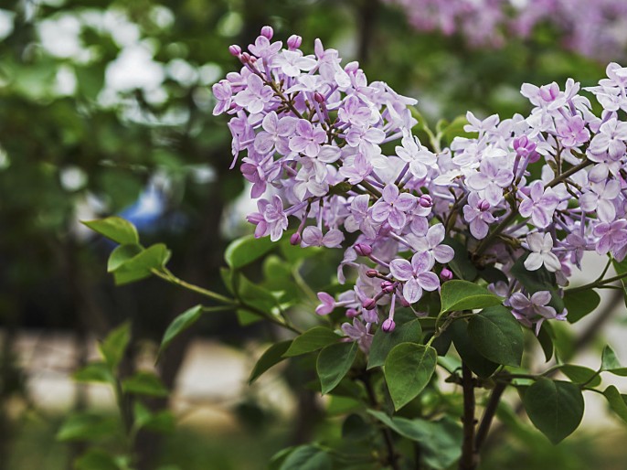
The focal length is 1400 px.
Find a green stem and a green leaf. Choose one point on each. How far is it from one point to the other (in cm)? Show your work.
Green stem: pixel (220, 298), depth ≈ 59.3 cm
Green leaf: pixel (428, 437), depth ≈ 58.2 cm
Offset in the image plane ≈ 10.4 cm
Depth offset = 59.3 − 58.2 = 1.1 cm
Straight-line distance = √(offset in the image plane² + depth offset²) = √(10.4² + 1.1²) = 10.5 cm
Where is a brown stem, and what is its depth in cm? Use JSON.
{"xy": [489, 415], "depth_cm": 58.1}
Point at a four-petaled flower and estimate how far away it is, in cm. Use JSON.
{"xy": [415, 275], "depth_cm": 50.7}
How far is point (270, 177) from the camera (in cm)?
51.5
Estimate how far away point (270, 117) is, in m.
0.506
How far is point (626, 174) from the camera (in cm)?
50.6
